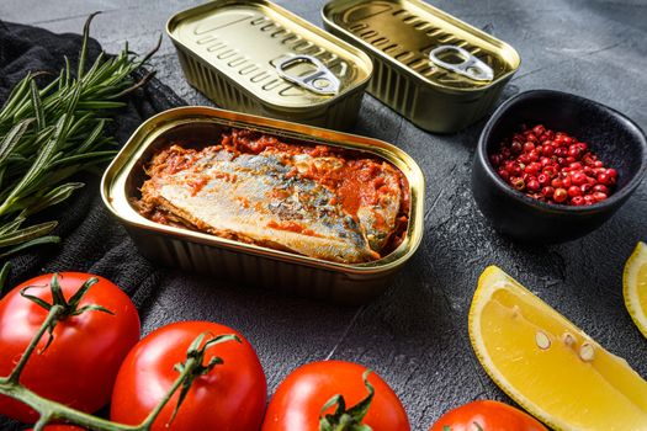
How wide is the sardine fillet at pixel [265, 202] where the fingers would close on it (inches)? Reply in plain English. -> It measures about 1.1 inches.
From end to end, how long is the metal rim of can at pixel [264, 126] (inches)? Reply in plain English. -> I make the metal rim of can at pixel [264, 126] about 4.1 inches.
Is it the metal rim of can at pixel [264, 126] or the pull tab ring at pixel [463, 67] that's farther from the camera? Reply in plain English. -> The pull tab ring, it's more distant.
Report the longest visible dimension of the sardine fillet at pixel [265, 202]. I need it in inches. Reply in plain English. -> It comes to about 3.1 inches.
